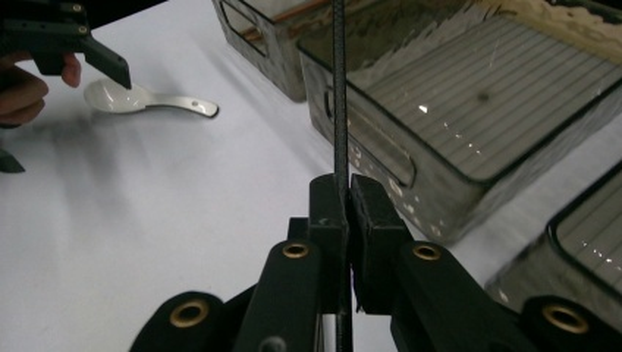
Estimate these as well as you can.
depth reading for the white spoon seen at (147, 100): 30.9 cm
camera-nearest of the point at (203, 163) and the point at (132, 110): the point at (203, 163)
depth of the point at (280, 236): 21.8 cm
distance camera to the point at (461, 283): 5.9 cm
